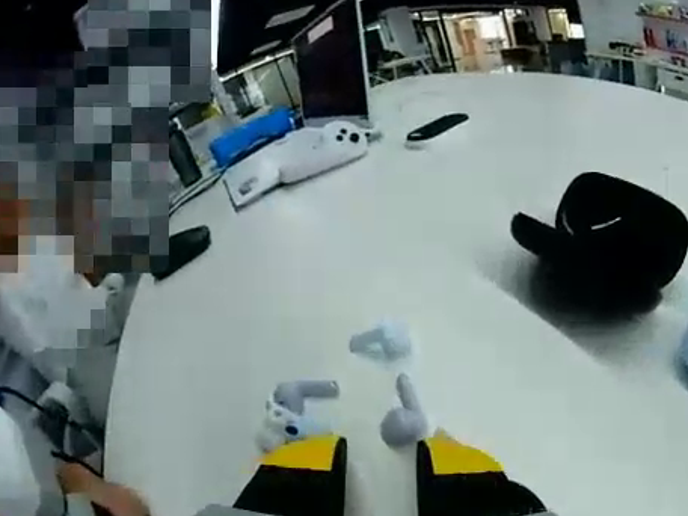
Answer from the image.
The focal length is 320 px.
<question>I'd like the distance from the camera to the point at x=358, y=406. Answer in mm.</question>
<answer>142</answer>
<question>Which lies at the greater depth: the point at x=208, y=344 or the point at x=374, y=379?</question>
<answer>point at x=208, y=344</answer>
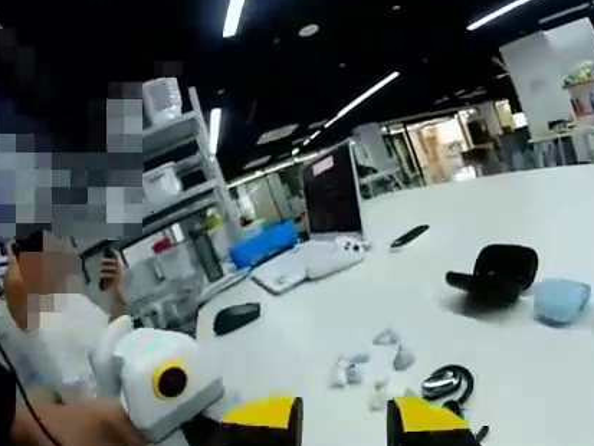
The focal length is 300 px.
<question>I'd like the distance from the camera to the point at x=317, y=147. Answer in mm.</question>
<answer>6209</answer>
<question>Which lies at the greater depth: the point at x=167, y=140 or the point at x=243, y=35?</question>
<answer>point at x=243, y=35</answer>
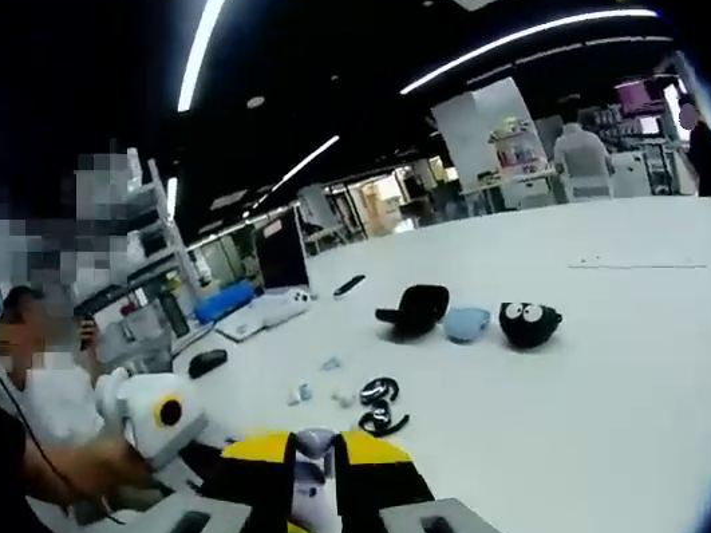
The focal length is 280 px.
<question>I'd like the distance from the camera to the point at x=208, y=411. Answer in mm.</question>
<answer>342</answer>
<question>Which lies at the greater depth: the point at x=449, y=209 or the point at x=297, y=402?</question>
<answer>point at x=449, y=209</answer>
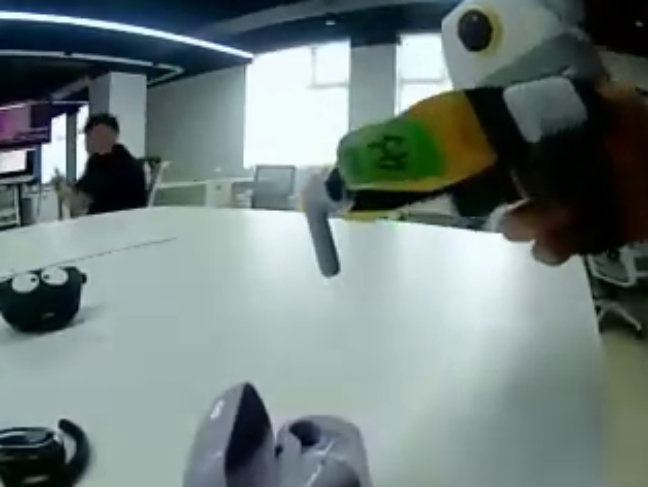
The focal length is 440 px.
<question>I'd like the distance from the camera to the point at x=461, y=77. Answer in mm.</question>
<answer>214</answer>
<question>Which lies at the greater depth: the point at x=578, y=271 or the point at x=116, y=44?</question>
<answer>point at x=116, y=44</answer>
